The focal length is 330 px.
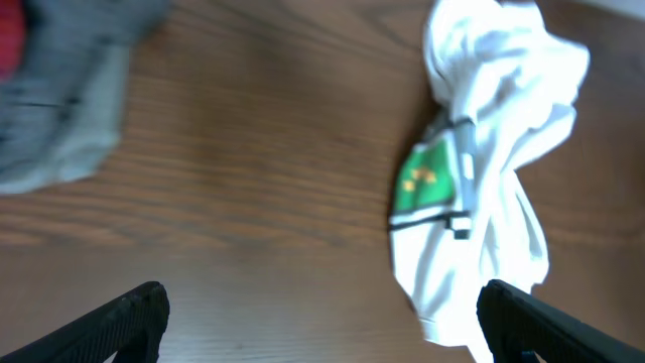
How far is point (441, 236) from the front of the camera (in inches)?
10.99

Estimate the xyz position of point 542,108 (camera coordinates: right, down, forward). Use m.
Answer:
(0.193, -0.066, 0.288)

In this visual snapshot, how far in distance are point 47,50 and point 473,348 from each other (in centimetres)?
43.2

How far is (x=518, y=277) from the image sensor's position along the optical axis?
268mm

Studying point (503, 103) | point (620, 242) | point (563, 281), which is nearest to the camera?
point (503, 103)

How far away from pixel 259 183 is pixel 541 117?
260mm

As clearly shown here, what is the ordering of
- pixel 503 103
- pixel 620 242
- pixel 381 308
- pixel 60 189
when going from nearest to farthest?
pixel 60 189, pixel 503 103, pixel 381 308, pixel 620 242

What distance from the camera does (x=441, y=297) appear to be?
274 millimetres

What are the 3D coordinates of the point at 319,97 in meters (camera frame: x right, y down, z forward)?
(-0.005, -0.084, 0.326)

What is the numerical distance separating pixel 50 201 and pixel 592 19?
68.2cm

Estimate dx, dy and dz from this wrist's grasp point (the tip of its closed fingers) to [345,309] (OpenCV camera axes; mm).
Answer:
(19, 83, 206)

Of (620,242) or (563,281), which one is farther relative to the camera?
(620,242)

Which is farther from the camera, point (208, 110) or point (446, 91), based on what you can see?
point (446, 91)

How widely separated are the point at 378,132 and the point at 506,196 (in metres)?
0.133

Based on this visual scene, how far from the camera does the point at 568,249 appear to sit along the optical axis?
390 millimetres

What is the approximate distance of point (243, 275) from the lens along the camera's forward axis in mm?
280

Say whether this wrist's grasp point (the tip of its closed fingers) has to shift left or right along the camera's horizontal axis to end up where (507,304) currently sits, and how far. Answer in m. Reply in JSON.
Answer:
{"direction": "right", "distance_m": 0.047}

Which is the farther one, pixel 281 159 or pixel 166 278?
pixel 281 159

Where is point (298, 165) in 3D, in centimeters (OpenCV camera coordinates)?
(-2.5, -1.5, 30.9)

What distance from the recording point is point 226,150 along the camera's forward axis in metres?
0.291

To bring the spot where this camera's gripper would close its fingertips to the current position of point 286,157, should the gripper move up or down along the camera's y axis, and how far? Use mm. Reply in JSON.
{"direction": "up", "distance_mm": 56}

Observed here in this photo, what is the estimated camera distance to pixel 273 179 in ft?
0.984

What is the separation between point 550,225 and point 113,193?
459 millimetres

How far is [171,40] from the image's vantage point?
0.292 metres

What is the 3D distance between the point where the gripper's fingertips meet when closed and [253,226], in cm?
20.3

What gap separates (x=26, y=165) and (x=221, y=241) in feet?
0.467

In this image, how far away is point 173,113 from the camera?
283 millimetres
